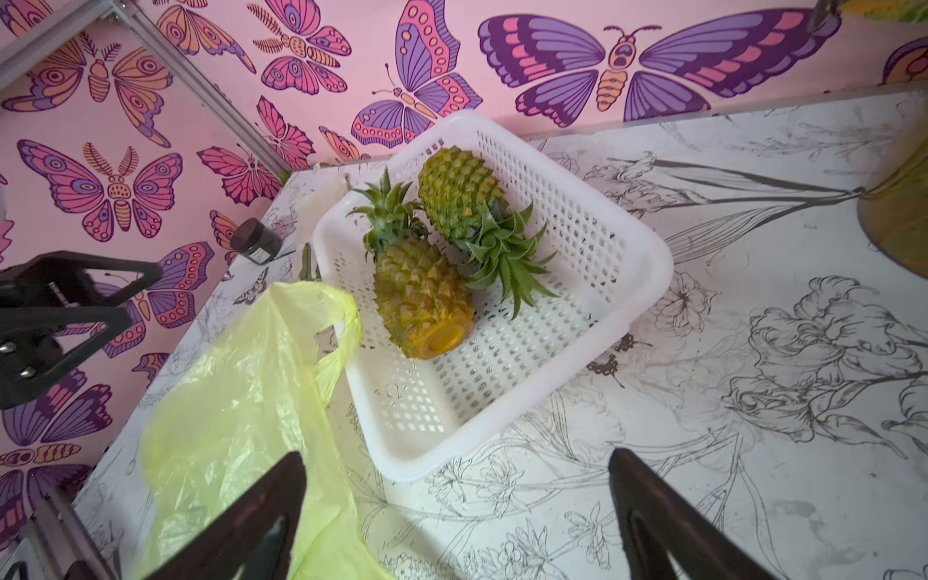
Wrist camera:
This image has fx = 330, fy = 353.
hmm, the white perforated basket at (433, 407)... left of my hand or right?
In the photo, the white perforated basket at (433, 407) is found to the left of the gripper.
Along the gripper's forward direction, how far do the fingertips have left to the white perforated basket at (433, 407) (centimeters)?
Along the gripper's pointing direction, the white perforated basket at (433, 407) lies ahead of the fingertips by 19.3 centimeters.
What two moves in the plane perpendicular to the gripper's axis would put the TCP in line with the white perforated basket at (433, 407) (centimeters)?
To line the gripper up with the white perforated basket at (433, 407) in its own frame, it should move 2.6 centimeters to the left and 17.6 centimeters down.
